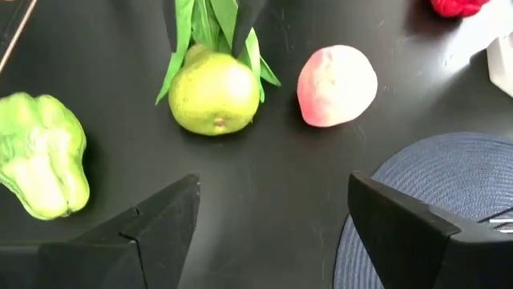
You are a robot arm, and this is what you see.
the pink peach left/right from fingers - Right: 6 cm
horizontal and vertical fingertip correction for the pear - Left: 4 cm / up: 1 cm
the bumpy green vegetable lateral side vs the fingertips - Left
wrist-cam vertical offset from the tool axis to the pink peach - Up: 2 cm
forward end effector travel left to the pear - 11 cm
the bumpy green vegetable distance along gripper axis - 8 cm
